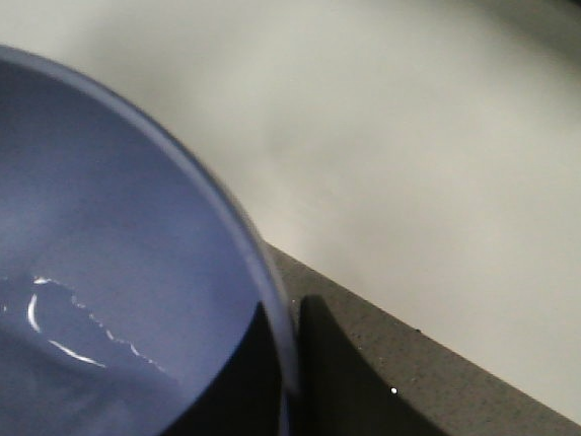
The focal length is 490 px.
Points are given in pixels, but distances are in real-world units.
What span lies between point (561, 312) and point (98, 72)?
0.38 metres

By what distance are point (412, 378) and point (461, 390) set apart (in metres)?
0.05

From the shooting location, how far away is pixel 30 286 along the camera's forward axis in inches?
6.73

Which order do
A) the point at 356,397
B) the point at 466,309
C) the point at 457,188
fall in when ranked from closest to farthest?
the point at 356,397 → the point at 457,188 → the point at 466,309

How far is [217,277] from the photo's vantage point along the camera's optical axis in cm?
15.0

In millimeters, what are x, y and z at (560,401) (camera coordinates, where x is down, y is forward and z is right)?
(158, 438, 234)

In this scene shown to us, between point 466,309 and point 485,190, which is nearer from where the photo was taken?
point 485,190

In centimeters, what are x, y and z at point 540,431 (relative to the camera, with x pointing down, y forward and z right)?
(18.1, 43.1, 21.3)

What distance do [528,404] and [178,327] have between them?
39.5 cm

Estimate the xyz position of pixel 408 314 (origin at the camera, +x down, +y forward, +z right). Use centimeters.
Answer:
(8.4, 43.7, 10.3)

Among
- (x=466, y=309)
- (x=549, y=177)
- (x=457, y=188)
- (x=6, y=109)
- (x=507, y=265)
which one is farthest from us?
(x=466, y=309)

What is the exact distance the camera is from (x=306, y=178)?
1.197 ft

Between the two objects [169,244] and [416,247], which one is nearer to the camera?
[169,244]

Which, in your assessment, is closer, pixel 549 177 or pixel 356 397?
pixel 356 397

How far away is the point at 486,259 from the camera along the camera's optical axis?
1.162 ft

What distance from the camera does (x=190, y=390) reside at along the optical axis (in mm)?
154

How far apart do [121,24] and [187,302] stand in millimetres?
245

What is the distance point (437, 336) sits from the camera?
44.1cm

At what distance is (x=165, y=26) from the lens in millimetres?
314

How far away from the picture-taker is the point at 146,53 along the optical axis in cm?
33.8

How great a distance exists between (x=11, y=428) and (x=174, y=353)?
0.06 meters

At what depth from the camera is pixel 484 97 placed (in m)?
0.27
